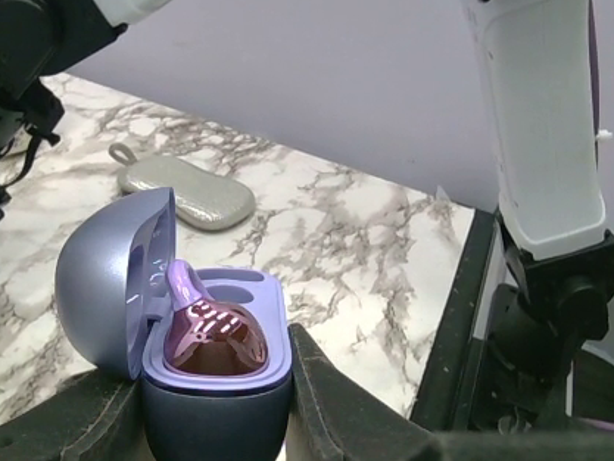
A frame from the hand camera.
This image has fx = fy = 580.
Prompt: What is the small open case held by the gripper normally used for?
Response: It is normally used for storing and charging wireless earbuds.

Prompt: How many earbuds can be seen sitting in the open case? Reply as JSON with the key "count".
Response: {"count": 1}

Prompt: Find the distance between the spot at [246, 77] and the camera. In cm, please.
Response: 80.4 cm

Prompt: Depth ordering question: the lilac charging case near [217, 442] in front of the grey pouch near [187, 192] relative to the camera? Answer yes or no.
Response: yes

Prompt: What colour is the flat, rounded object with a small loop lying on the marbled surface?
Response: It is grey.

